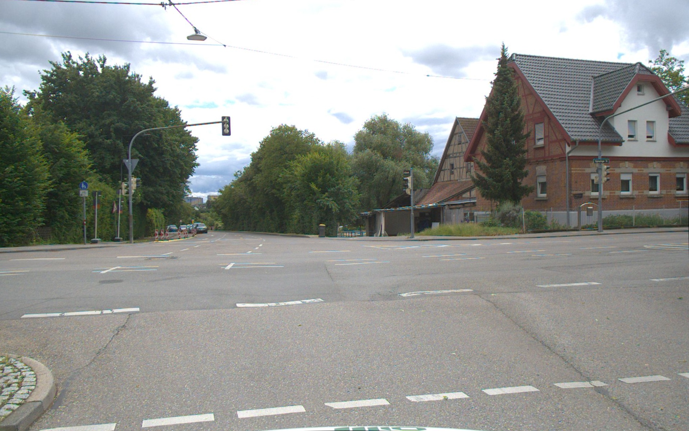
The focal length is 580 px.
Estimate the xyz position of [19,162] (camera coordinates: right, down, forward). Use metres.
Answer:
(-15.23, -2.18, 26.65)

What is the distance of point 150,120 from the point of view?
48.1 metres

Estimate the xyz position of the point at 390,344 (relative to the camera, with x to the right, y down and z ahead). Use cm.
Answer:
(45, 142, 650)

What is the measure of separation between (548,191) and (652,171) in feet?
20.6

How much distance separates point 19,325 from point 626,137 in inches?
1316

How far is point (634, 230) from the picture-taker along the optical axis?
28660 mm

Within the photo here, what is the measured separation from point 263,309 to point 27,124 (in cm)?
2910

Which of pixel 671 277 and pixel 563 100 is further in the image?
pixel 563 100

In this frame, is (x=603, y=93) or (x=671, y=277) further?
(x=603, y=93)

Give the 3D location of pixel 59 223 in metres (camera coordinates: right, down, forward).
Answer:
(-16.28, 0.59, 32.40)

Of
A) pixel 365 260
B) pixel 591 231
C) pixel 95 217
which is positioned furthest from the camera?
pixel 95 217

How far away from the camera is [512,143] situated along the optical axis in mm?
34098

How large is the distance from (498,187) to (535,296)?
23909 mm

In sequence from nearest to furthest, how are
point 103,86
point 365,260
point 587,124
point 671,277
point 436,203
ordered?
point 671,277
point 365,260
point 587,124
point 103,86
point 436,203

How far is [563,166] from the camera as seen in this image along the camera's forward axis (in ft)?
109

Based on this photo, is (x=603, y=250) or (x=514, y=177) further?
(x=514, y=177)

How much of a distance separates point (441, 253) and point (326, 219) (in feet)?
100

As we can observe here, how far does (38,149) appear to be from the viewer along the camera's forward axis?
27872 mm

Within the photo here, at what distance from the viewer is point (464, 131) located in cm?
5728

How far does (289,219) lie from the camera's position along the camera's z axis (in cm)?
7057

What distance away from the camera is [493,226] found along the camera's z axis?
29898mm

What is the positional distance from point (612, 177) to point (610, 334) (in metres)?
29.3

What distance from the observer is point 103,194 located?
39.3m
